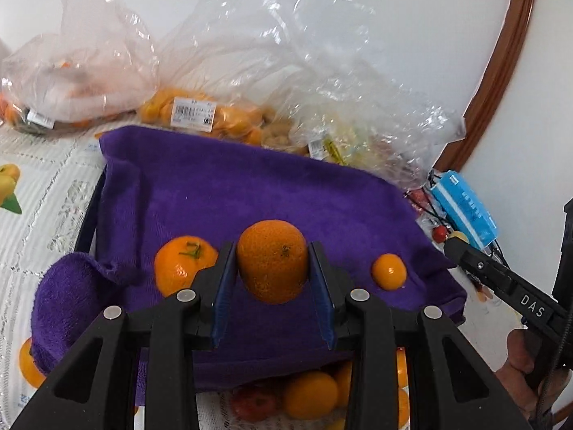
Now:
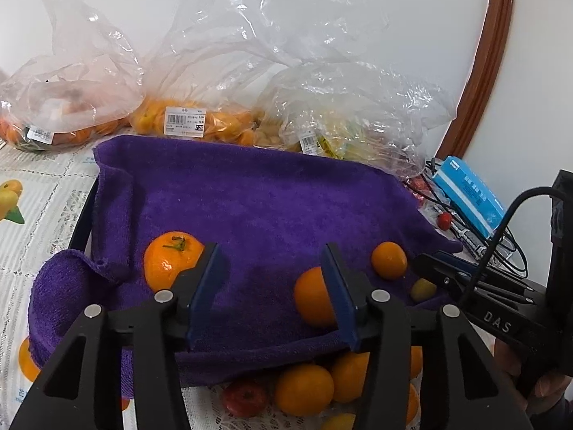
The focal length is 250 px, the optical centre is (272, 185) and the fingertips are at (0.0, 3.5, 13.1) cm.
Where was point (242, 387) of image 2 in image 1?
[254, 394]
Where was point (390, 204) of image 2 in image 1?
[391, 214]
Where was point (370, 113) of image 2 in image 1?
[381, 124]
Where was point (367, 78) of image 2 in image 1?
[384, 91]
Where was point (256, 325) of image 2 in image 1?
[265, 333]
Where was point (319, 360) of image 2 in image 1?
[325, 369]
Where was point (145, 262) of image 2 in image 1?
[156, 265]
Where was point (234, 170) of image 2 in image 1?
[242, 169]
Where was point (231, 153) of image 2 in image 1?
[241, 153]
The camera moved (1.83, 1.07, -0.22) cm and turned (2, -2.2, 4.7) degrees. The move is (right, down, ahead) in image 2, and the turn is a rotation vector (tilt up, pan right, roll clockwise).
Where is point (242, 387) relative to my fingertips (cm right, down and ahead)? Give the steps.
Match in image 1: (254, 394)
Lens distortion: too large to triangulate
Depth by eye ≈ 9.7 cm
Right of the camera ≈ -1.5 cm
Down from the camera ≈ 10.5 cm
From the fingertips = (right, down, depth) - fingertips = (-1.5, 10.5, 9.7) - (0.0, 3.5, 13.1) = (-1.5, 7.0, -3.4) cm
Between the fingers? no
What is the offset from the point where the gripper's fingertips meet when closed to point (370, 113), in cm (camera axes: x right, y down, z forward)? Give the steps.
Match in image 1: (381, 124)
Lens distortion: too large to triangulate
Depth by eye ≈ 28.0 cm
Right of the camera ≈ 12.0 cm
Down from the camera ≈ -8.8 cm
From the fingertips = (right, down, depth) - fingertips = (12.0, -8.8, 28.0) - (0.0, 3.5, 13.1) = (12.0, -12.3, 14.9) cm
Between the fingers? no
